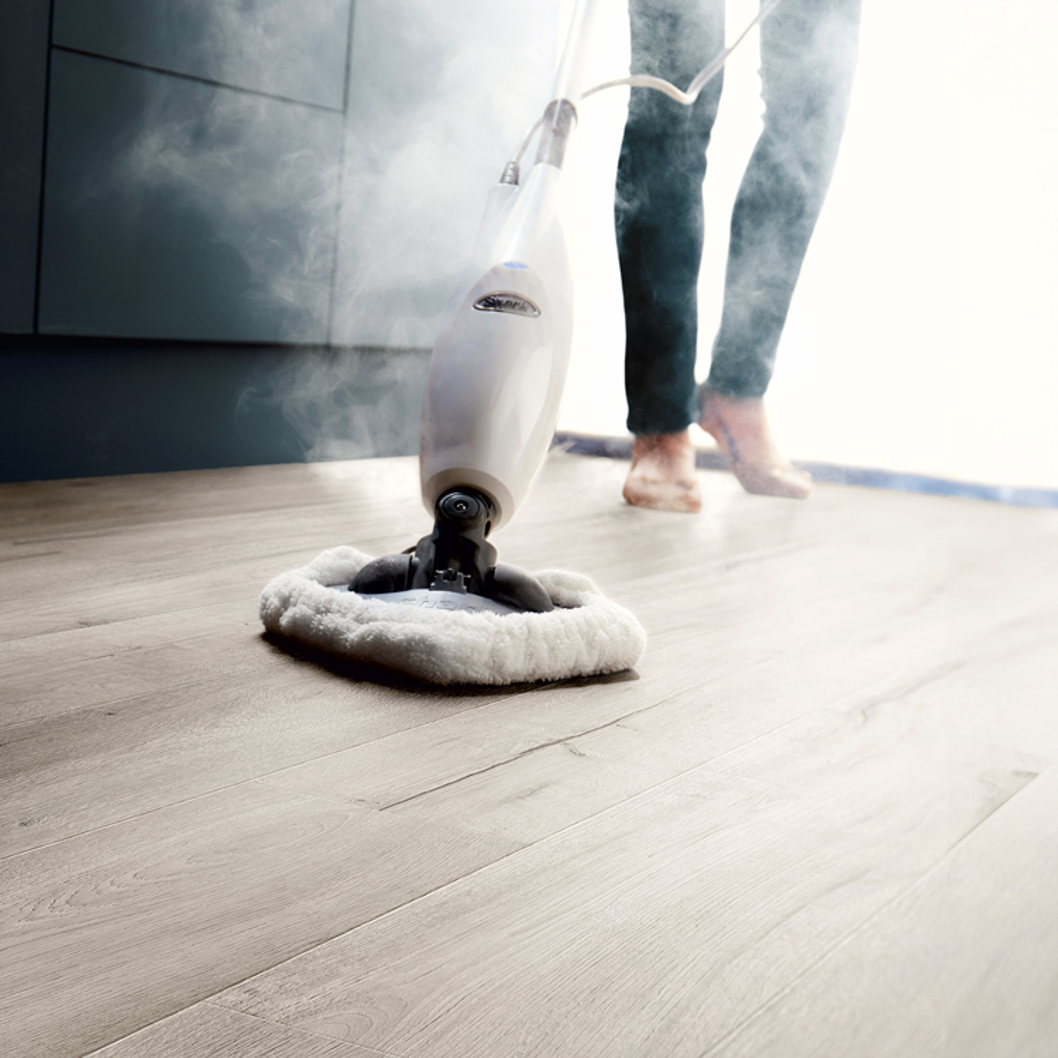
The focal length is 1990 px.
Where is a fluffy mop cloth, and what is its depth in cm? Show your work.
Location: (453, 632)
Opposite edges: (261, 607), (642, 649)
Size in the image = √((642 - 261)² + (649 - 607)²) = 383 px
Real size ≈ 32.3 cm
Distance = focal length · real size / size in the image = 1990 · 32.3 / 383 = 167.8 cm
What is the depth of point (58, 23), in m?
2.223
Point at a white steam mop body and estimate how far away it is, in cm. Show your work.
Location: (501, 353)
Opposite edges: (493, 528), (540, 164)
Size in the image = √((540 - 493)² + (528 - 164)²) = 367 px
Real size ≈ 31.7 cm
Distance = focal length · real size / size in the image = 1990 · 31.7 / 367 = 171.9 cm
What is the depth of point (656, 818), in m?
1.428
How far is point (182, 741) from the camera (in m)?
1.484
